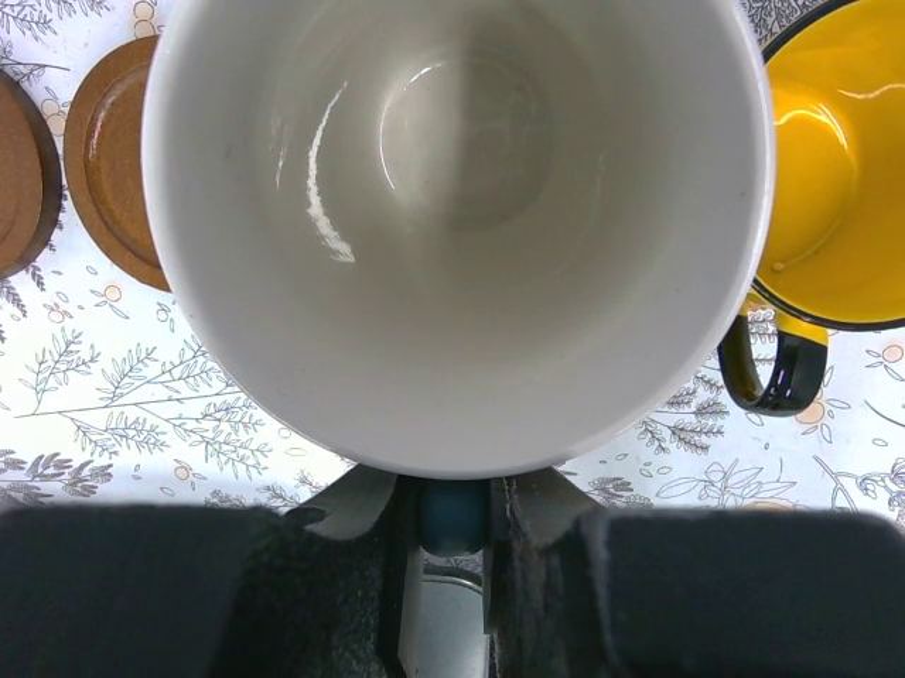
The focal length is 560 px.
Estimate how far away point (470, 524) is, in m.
0.097
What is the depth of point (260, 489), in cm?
28.3
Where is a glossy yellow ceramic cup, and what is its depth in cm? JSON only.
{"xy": [830, 271], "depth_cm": 20.1}
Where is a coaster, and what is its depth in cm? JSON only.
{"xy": [102, 141], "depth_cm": 24.2}
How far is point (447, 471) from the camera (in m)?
0.083
